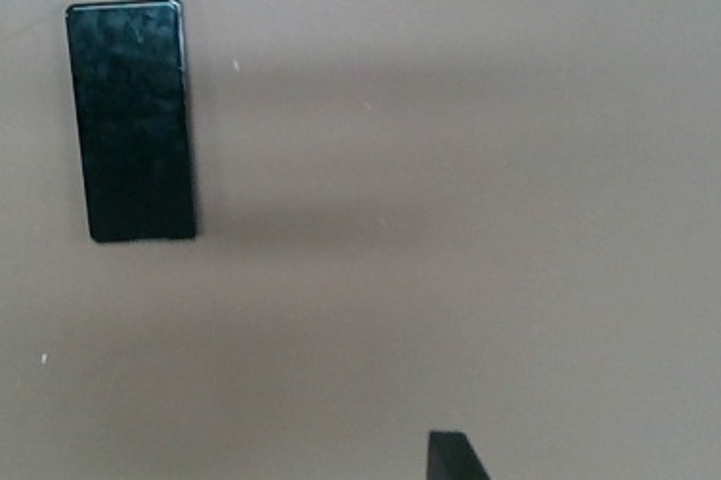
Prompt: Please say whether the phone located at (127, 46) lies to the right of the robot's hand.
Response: no

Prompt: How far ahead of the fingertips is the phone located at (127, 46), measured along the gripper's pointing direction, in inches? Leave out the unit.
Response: 12.2

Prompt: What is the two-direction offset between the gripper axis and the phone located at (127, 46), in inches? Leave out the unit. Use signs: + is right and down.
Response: (-2.8, -4.2)

